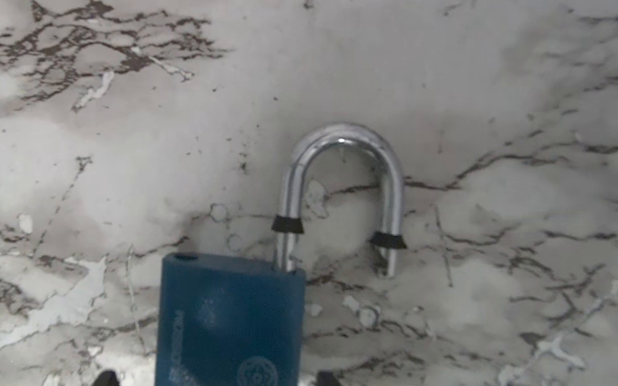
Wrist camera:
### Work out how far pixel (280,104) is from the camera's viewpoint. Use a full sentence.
Pixel (280,104) is at a depth of 11.7 centimetres.

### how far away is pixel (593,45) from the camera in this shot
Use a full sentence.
From where the picture was taken, pixel (593,45) is about 12.0 centimetres away.

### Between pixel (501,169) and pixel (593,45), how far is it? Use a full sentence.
The real-world distance between pixel (593,45) and pixel (501,169) is approximately 3.6 centimetres.

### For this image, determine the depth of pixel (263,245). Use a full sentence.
By my estimate, pixel (263,245) is 12.1 centimetres from the camera.

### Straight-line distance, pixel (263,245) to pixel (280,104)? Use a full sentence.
A straight line from pixel (263,245) to pixel (280,104) would be 3.7 centimetres long.

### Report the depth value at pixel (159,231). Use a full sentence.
The distance between the lens and pixel (159,231) is 11.9 centimetres.

